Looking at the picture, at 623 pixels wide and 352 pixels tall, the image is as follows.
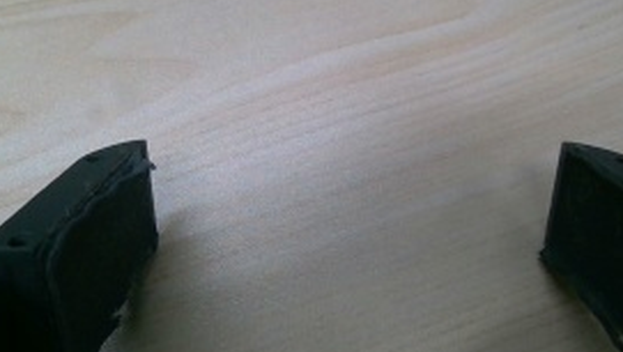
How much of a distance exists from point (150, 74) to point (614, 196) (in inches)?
4.05

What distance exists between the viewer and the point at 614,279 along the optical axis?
7.7 centimetres

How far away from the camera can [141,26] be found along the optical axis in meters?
0.130

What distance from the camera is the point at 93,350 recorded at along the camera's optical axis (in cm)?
7.1

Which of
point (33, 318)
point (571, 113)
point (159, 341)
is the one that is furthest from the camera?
point (571, 113)

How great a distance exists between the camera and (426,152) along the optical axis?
115 millimetres

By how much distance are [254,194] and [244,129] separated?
0.054ft

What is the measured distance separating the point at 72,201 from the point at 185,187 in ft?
0.141

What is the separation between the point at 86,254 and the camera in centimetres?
6.7

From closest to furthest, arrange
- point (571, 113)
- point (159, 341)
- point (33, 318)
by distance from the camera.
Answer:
1. point (33, 318)
2. point (159, 341)
3. point (571, 113)

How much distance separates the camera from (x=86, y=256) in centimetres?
6.7

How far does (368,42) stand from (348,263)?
58 millimetres

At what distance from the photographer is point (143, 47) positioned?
0.417ft

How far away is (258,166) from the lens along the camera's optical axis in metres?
0.113

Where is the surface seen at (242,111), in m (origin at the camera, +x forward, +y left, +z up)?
(0.119, 0.017, 0.015)

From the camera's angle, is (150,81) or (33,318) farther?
(150,81)

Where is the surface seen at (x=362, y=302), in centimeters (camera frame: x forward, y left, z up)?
(10.1, -1.0, -2.5)

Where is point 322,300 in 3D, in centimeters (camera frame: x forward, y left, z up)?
(10.1, -0.2, -2.5)

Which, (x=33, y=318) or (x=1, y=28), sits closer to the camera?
(x=33, y=318)

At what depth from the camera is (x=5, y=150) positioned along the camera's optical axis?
0.375 ft

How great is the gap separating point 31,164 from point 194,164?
0.122 ft
